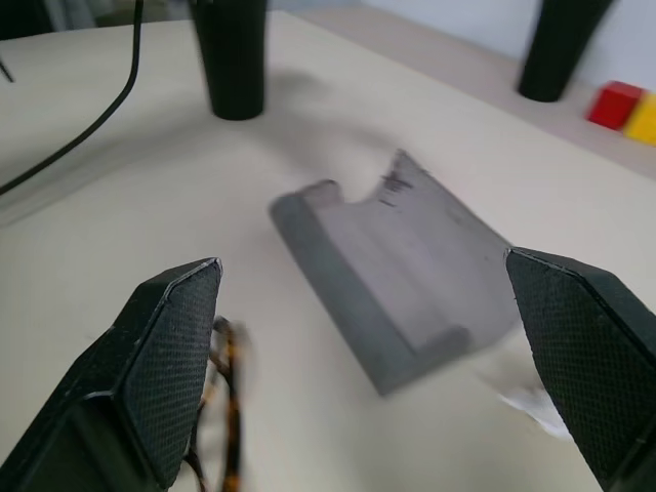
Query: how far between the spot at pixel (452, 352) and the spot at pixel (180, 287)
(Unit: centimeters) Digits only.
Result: 18.1
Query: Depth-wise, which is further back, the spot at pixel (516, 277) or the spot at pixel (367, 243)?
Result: spot at pixel (367, 243)
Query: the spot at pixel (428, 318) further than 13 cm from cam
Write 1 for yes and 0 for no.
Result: 1
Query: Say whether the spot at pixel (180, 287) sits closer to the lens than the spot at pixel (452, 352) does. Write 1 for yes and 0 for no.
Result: 1
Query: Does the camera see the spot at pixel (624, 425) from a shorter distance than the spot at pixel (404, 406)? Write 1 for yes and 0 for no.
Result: 1
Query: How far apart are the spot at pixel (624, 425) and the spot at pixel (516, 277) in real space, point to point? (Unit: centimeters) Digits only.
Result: 3.9
